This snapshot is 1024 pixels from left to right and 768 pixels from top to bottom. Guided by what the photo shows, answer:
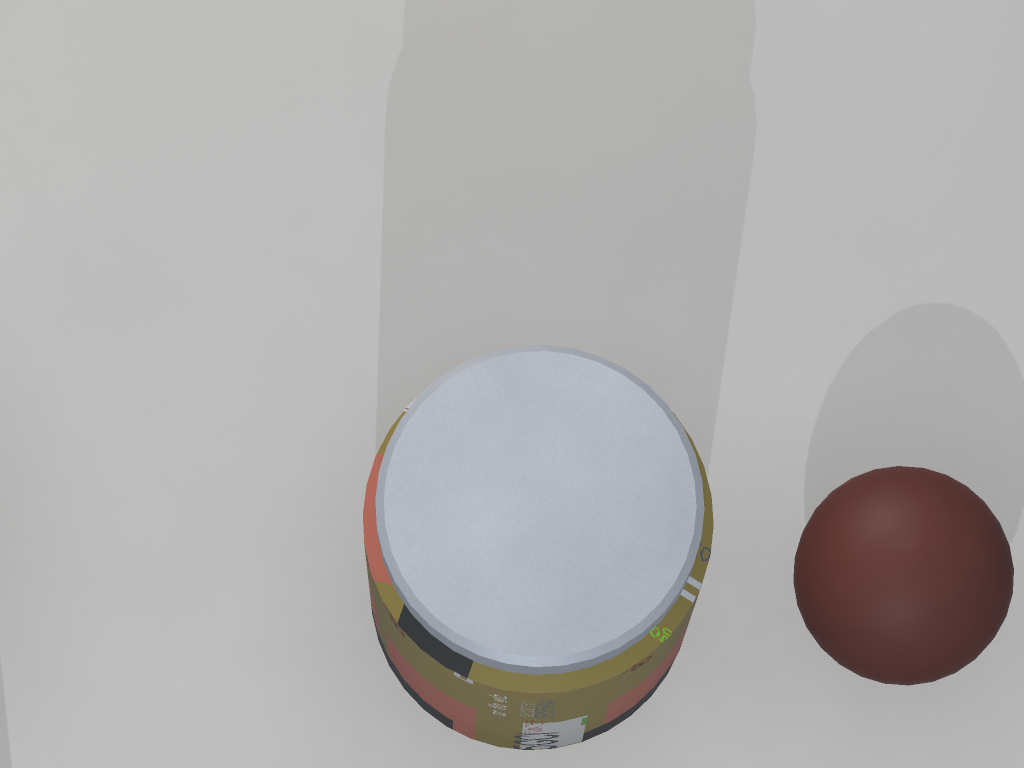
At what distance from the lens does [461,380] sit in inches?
35.94

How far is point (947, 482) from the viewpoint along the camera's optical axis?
98.6 centimetres

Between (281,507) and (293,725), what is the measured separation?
5.9 centimetres

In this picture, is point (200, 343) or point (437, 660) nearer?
point (437, 660)

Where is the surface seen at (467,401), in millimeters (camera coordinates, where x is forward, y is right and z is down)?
(912, -11, 4)

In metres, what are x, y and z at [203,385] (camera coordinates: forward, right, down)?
(1.035, -0.083, 0.000)

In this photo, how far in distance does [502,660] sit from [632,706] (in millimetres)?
101

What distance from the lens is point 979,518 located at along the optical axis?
98.0 centimetres

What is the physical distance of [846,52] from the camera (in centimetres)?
106.0

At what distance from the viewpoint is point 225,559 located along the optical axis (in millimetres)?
1023

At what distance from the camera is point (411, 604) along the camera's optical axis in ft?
2.959

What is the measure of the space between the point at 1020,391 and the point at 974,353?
0.016 metres

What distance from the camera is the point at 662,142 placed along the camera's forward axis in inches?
41.45

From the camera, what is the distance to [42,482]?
3.371 feet

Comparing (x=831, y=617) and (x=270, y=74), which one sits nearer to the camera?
(x=831, y=617)

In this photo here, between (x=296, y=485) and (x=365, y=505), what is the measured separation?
10.5cm

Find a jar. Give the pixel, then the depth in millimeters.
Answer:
(535, 545), 904 millimeters

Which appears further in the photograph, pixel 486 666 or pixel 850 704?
pixel 850 704
